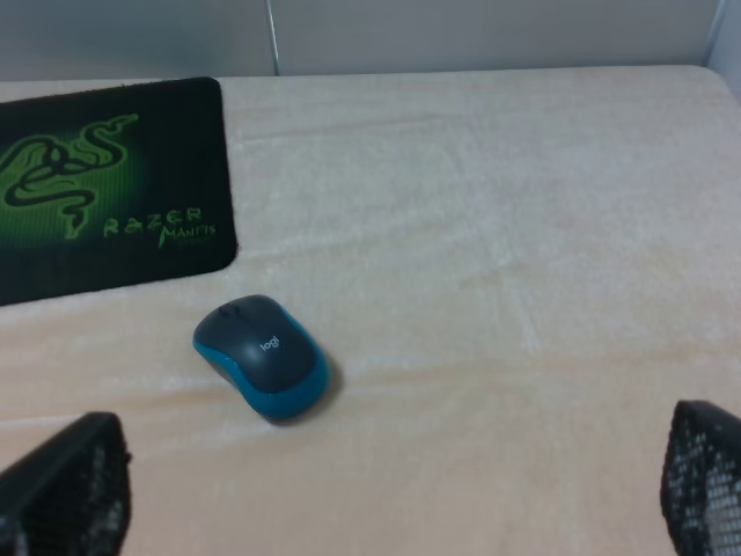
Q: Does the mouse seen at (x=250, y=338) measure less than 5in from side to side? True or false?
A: True.
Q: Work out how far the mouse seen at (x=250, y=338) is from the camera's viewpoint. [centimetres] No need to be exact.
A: That's 40cm.
